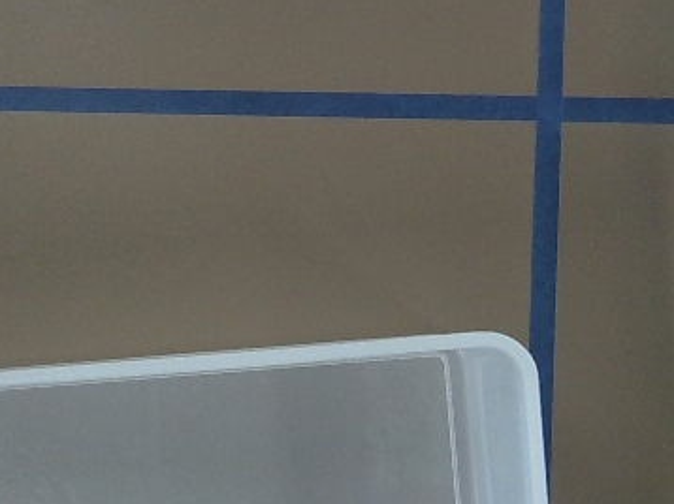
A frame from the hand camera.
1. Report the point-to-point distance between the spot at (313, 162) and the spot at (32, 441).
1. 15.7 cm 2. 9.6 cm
1. 15.7 cm
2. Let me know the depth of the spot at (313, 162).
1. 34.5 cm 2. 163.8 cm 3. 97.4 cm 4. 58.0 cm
1. 34.5 cm
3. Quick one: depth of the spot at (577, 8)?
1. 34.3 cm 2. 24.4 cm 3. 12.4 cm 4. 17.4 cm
1. 34.3 cm
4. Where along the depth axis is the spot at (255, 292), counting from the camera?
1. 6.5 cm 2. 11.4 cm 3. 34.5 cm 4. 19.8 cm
3. 34.5 cm
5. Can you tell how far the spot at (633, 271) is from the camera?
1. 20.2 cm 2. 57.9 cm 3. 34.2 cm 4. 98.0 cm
3. 34.2 cm
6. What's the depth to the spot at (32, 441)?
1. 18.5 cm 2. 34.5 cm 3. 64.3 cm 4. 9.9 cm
2. 34.5 cm
